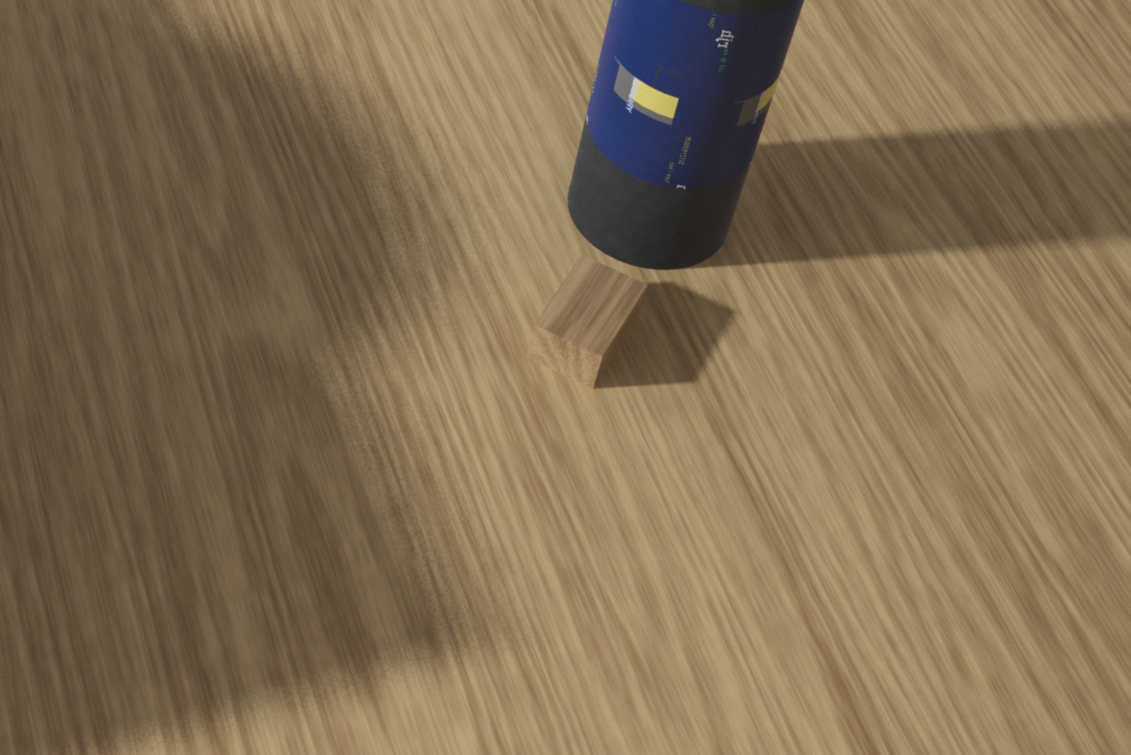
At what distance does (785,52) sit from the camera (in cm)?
63.3

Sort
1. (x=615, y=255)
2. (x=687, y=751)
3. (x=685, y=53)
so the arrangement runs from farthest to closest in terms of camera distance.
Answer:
1. (x=615, y=255)
2. (x=685, y=53)
3. (x=687, y=751)

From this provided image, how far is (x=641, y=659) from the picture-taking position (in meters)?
0.578

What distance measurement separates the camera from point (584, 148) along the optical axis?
2.209 feet

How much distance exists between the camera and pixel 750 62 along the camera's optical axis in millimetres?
618

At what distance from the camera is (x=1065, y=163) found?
0.762 metres

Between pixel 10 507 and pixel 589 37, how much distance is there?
0.309 m

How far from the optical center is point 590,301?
2.121 ft

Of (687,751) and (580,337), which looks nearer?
(687,751)

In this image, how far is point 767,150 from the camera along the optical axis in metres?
0.737

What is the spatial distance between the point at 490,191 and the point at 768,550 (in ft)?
0.570

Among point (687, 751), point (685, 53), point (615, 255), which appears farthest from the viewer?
point (615, 255)

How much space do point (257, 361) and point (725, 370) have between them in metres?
0.157

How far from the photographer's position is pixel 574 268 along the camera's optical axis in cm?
65.6

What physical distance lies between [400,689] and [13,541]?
0.122 m

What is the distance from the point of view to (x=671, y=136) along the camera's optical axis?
25.13 inches

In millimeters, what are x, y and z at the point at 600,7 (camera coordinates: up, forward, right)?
(148, 776, 14)

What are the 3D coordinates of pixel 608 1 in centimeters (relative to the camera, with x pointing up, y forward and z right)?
(15.1, 78.0, 1.7)

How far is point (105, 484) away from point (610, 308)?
0.174 meters

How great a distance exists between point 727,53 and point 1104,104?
0.807 feet

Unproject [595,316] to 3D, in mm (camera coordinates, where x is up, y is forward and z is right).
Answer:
(20, 643, 10)

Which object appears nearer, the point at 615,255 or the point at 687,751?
the point at 687,751

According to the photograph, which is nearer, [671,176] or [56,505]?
[56,505]
